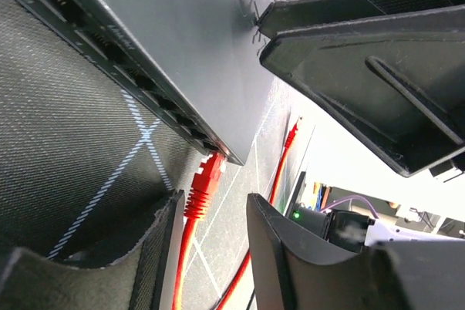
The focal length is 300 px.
Query: how much distance between gripper fingers and the red plug near (207, 176)
(Unit: centimeters)
Result: approx. 0.8 cm
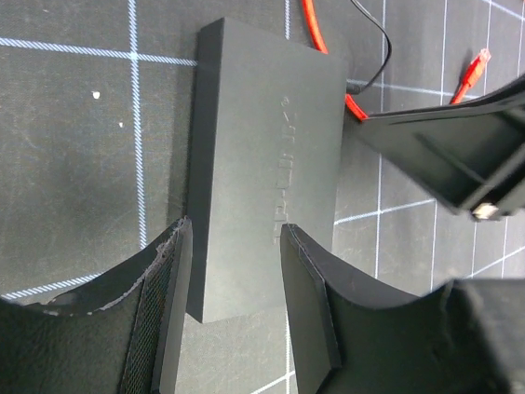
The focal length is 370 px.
Query: how much distance between gripper fingers and the red plug near (477, 66)
(Unit: centimeters)
Result: approx. 37.6 cm
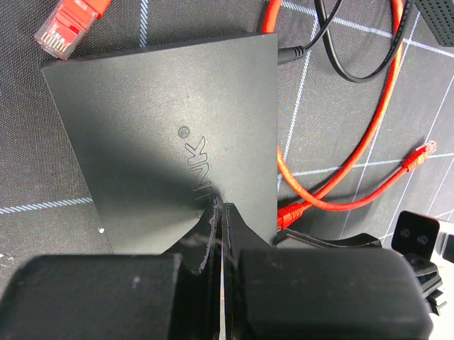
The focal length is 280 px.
Query: how much distance between gripper fingers and the red connector near (73, 17)
(Unit: centimeters)
Result: approx. 10.3 cm
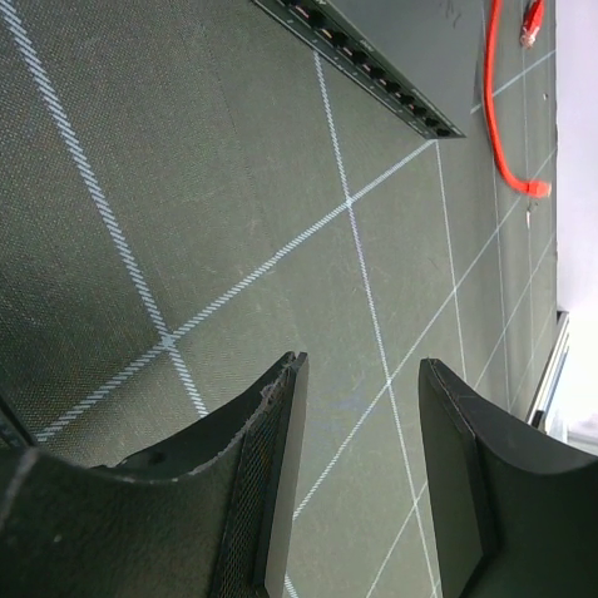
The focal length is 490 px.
Query: how much distance between gripper fingers and the red plug near (534, 18)
(Unit: centimeters)
Result: approx. 41.2 cm
